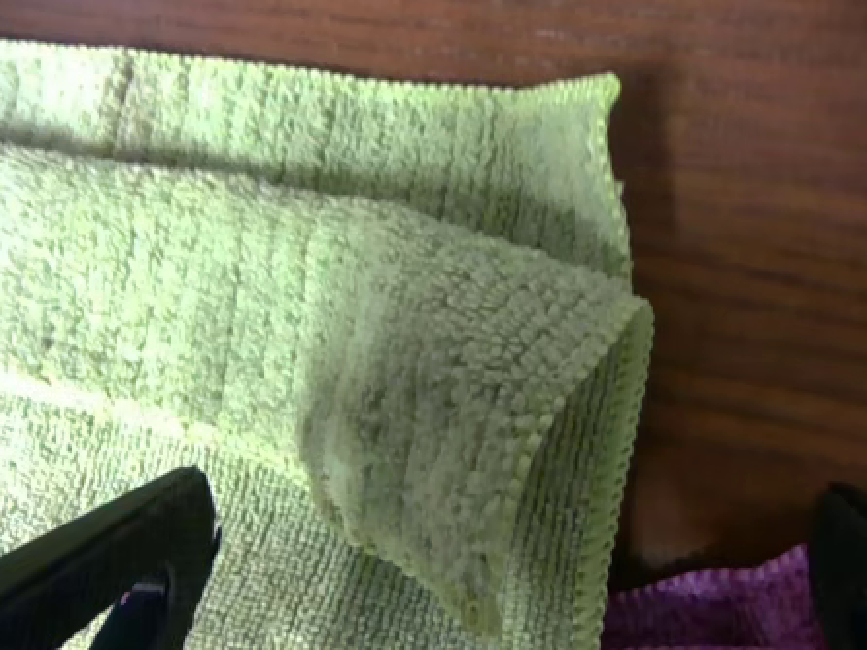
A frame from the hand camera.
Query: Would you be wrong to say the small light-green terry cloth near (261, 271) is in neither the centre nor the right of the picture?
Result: no
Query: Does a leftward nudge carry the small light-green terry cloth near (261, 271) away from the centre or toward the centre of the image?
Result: away from the centre
